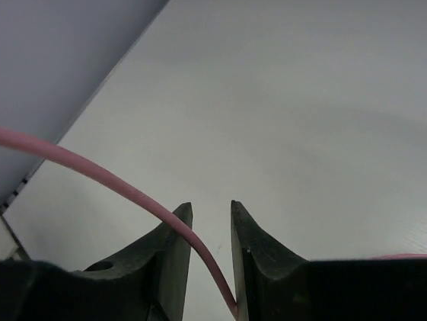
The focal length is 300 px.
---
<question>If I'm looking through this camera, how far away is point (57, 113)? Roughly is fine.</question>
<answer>roughly 64cm</answer>
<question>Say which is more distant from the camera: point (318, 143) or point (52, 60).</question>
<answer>point (52, 60)</answer>
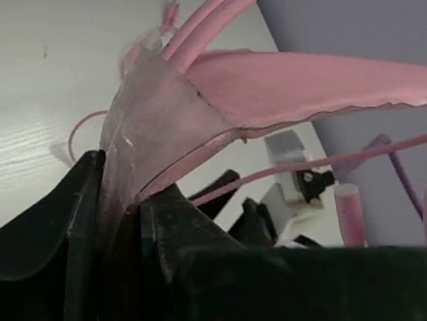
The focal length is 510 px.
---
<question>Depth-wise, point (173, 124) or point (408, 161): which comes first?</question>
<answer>point (173, 124)</answer>
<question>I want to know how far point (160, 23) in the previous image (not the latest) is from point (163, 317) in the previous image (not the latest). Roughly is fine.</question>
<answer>roughly 65cm</answer>
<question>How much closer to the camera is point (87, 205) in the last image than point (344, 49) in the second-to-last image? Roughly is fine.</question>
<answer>29cm</answer>
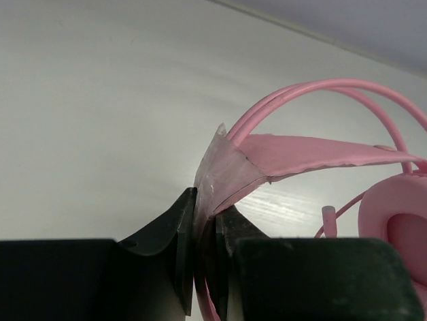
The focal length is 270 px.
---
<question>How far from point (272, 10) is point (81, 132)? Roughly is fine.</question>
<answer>roughly 38cm</answer>
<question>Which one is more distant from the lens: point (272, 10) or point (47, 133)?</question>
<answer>point (272, 10)</answer>
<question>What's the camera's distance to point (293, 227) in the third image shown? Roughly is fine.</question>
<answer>roughly 37cm</answer>
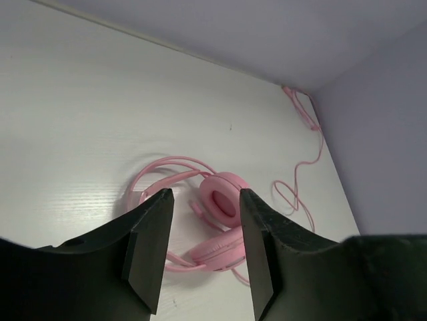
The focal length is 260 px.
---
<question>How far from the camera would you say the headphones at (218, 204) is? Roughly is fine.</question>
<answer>roughly 44cm</answer>
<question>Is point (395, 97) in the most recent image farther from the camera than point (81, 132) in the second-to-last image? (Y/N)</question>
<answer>Y</answer>
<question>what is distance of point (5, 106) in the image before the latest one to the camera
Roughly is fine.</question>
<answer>roughly 34cm</answer>
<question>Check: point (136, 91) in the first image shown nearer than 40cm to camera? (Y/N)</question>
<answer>N</answer>
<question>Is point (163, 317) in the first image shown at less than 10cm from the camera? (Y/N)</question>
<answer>Y</answer>
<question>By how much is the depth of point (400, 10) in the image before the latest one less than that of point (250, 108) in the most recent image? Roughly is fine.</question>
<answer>29cm</answer>
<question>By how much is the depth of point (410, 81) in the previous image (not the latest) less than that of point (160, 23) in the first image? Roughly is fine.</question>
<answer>13cm</answer>
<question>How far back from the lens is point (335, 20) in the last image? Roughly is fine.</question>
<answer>roughly 65cm</answer>
